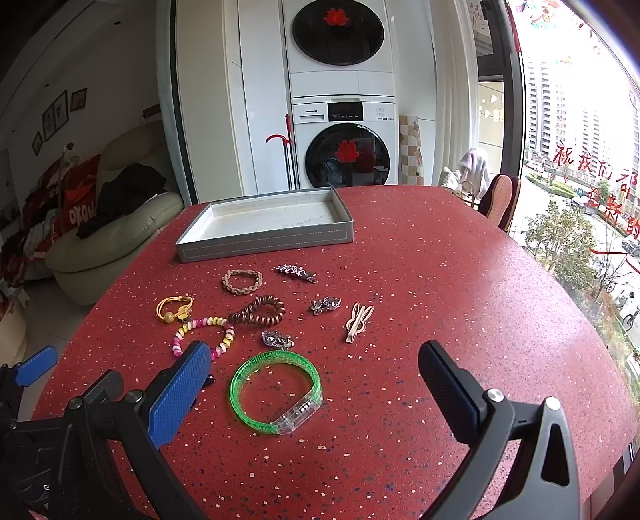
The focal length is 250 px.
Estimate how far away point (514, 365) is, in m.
0.168
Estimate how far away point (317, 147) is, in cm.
126.0
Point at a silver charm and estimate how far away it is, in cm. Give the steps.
Pixel: (327, 304)
Edge pixels: (311, 309), (340, 299)
Apparent size = √((340 - 311)² + (309 - 299)²) = 31 px
True size ≈ 3.4 cm
Distance from the camera = focal length · true size / apparent size = 250 · 3.4 / 31 = 27.4 cm
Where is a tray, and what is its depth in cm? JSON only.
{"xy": [305, 217], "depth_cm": 47.3}
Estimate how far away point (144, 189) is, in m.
1.090
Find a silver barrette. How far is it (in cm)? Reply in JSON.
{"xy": [272, 338], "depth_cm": 22.9}
